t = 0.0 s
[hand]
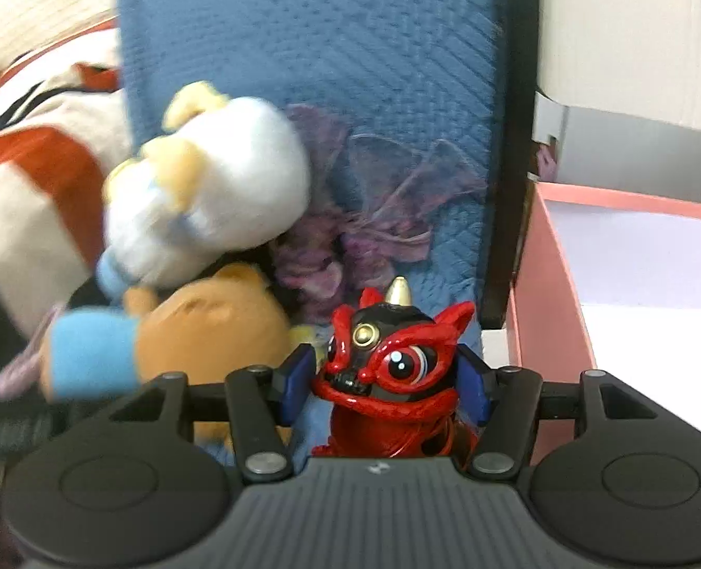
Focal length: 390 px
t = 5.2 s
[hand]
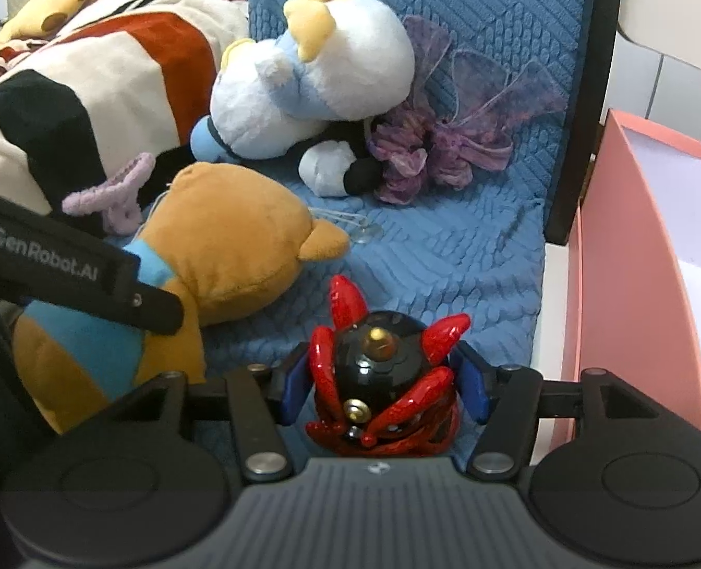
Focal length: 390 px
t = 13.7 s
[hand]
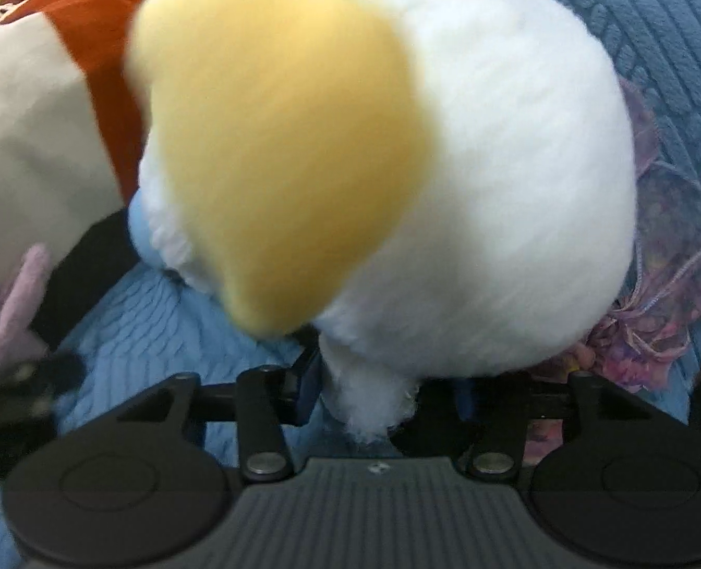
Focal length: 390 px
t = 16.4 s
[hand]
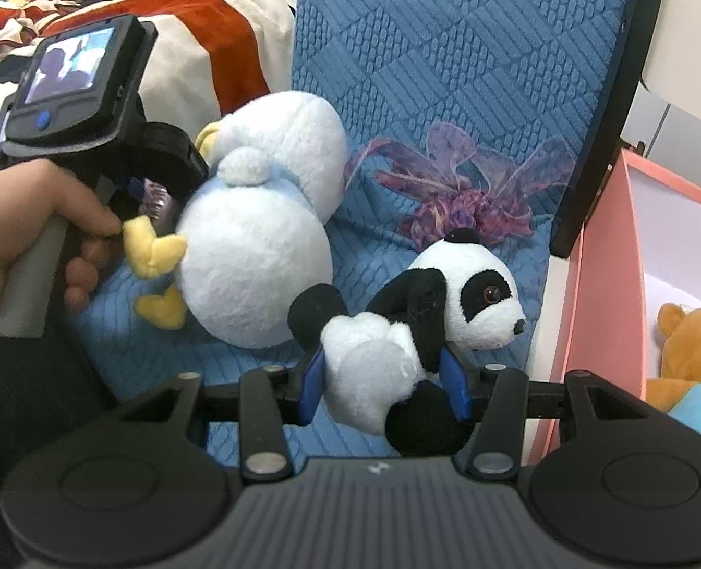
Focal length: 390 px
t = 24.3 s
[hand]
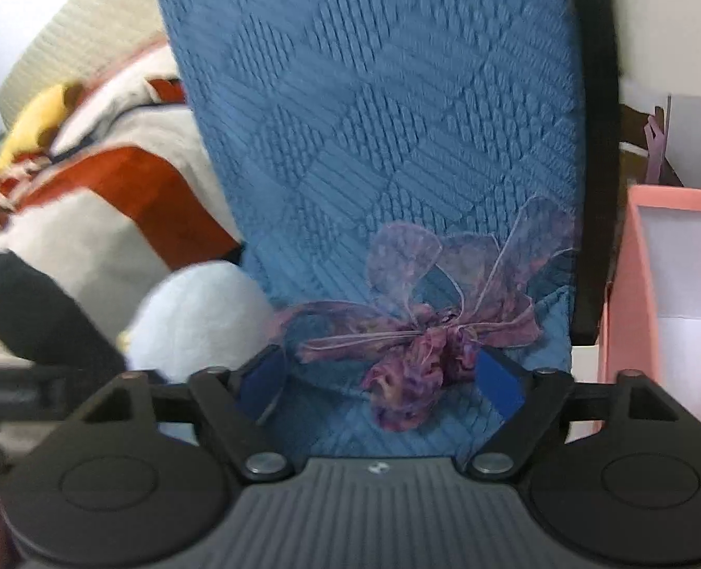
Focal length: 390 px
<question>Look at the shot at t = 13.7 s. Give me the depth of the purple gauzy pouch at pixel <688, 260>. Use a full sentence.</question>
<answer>The distance from the camera to the purple gauzy pouch at pixel <688, 260> comes out to 0.13 metres.</answer>
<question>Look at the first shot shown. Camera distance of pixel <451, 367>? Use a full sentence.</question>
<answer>The scene depth at pixel <451, 367> is 0.12 metres.</answer>
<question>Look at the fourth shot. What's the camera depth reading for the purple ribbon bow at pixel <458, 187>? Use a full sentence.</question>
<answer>The distance from the camera to the purple ribbon bow at pixel <458, 187> is 0.34 metres.</answer>
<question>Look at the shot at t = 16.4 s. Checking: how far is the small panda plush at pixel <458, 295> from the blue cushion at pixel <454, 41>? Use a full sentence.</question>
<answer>The segment joining the small panda plush at pixel <458, 295> and the blue cushion at pixel <454, 41> has a length of 0.26 metres.</answer>
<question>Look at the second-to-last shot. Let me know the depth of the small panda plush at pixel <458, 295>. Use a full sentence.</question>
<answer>The distance from the camera to the small panda plush at pixel <458, 295> comes out to 0.14 metres.</answer>
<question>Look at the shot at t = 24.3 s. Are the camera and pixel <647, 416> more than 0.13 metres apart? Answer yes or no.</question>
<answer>No</answer>
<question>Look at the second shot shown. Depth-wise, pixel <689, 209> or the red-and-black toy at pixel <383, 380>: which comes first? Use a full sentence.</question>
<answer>Out of pixel <689, 209> and the red-and-black toy at pixel <383, 380>, closest to the camera is the red-and-black toy at pixel <383, 380>.</answer>
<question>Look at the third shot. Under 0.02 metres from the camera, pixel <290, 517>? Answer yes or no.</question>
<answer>No</answer>
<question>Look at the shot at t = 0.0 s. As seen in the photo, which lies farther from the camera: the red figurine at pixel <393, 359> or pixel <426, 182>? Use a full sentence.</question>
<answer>Of the red figurine at pixel <393, 359> and pixel <426, 182>, the more distant from the viewpoint is pixel <426, 182>.</answer>
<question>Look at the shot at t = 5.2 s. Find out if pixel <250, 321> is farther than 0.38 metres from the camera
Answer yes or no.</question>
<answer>No</answer>
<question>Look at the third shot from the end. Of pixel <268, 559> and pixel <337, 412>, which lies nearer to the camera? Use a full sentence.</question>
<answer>Of the two, pixel <268, 559> and pixel <337, 412>, the one nearest the camera is pixel <268, 559>.</answer>
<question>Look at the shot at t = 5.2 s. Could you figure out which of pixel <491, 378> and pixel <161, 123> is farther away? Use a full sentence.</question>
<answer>Given pixel <491, 378> and pixel <161, 123>, the farther one from the lens is pixel <161, 123>.</answer>
